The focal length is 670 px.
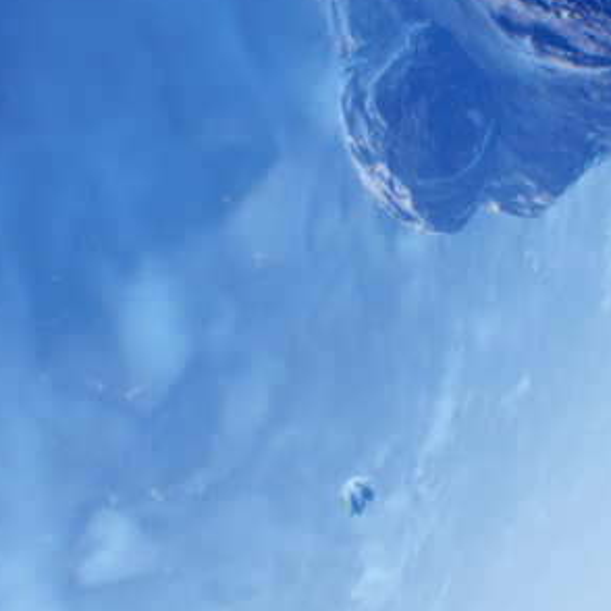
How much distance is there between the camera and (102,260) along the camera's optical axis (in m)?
11.0

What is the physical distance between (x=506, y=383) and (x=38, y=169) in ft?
58.7

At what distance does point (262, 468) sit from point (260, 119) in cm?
852

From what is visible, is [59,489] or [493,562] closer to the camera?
[59,489]

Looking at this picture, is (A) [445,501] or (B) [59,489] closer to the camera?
(B) [59,489]

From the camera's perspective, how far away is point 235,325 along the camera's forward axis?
528 inches

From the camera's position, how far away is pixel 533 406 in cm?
2599

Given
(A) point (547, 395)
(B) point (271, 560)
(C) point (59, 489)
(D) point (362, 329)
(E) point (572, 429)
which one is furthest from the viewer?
(E) point (572, 429)

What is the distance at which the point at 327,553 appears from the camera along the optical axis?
20450 mm

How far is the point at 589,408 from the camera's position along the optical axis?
31.2 metres

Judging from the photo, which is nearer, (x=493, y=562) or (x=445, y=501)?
(x=445, y=501)

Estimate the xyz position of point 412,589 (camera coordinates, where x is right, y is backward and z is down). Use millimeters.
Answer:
(4417, -26569, 11150)

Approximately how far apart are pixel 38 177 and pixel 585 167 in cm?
756

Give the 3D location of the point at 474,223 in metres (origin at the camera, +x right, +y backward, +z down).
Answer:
(4.54, -16.98, -2.18)

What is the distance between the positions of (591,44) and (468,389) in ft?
54.1

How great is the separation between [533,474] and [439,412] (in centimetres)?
1210

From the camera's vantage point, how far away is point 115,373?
1221cm

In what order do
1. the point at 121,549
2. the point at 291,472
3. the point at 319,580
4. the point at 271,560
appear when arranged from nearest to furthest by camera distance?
the point at 121,549 → the point at 291,472 → the point at 271,560 → the point at 319,580

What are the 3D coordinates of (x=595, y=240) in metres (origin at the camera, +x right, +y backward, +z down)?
(10.47, -22.41, -2.35)

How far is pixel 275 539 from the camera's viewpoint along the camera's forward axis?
18.1 meters

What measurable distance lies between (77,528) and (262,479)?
14.3ft

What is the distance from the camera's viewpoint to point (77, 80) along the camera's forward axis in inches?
369

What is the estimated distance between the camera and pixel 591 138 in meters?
8.47
